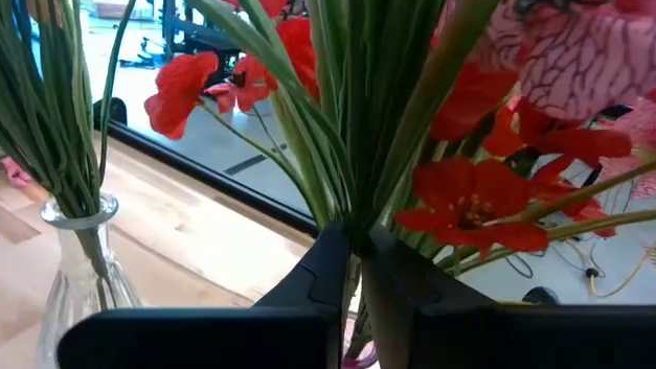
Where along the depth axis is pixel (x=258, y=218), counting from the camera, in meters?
Maybe 0.443 m.
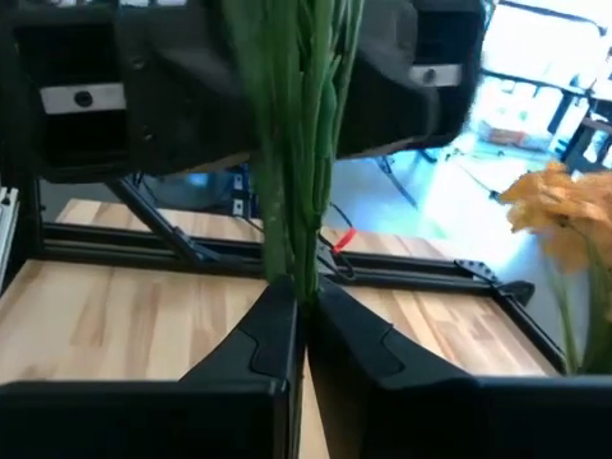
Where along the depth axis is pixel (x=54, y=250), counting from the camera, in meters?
Maybe 0.545 m.
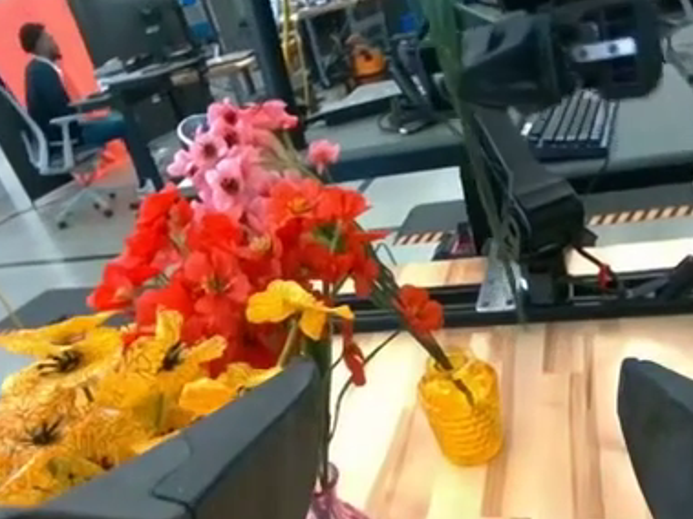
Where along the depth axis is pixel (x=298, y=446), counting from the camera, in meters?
Maybe 0.090 m.
